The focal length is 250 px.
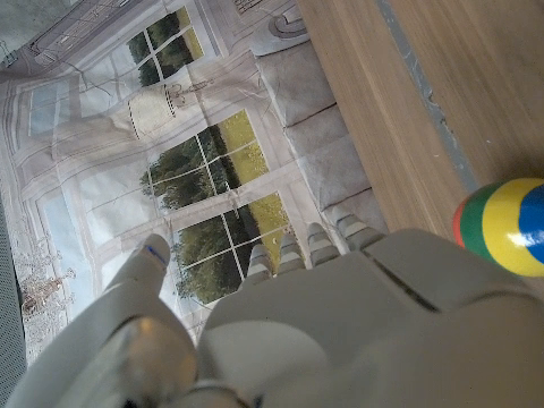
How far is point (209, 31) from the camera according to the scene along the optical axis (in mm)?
632

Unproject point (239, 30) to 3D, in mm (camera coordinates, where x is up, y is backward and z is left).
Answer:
(388, -617, 81)

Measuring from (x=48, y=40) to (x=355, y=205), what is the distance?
1.00 m

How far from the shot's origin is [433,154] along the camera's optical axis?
279mm

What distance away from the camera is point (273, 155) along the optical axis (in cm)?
54.3

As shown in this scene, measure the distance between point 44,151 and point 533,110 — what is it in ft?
2.76

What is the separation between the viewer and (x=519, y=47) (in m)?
0.16

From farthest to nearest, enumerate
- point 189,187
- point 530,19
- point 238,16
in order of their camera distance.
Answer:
point 238,16, point 189,187, point 530,19

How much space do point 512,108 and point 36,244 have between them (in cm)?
83.3

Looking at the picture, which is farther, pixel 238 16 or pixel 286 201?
pixel 238 16

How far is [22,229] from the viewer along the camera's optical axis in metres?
0.58

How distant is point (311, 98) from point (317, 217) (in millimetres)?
241

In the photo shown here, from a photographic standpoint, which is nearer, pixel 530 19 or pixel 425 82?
pixel 530 19

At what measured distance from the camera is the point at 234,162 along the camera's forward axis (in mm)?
552

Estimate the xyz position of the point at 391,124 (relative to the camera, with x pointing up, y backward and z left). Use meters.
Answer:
(0.096, -0.344, -0.155)

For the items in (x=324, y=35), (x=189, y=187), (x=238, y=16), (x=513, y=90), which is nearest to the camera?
(x=513, y=90)

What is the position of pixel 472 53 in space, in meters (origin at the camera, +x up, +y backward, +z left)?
(0.099, -0.194, -0.142)

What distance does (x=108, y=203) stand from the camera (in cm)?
52.6

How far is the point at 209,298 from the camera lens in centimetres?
46.2

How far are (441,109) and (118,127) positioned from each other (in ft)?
2.17

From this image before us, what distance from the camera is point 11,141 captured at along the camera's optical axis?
0.61 meters

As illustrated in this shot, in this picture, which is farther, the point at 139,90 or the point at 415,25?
the point at 139,90

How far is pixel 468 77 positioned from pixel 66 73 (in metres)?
0.93
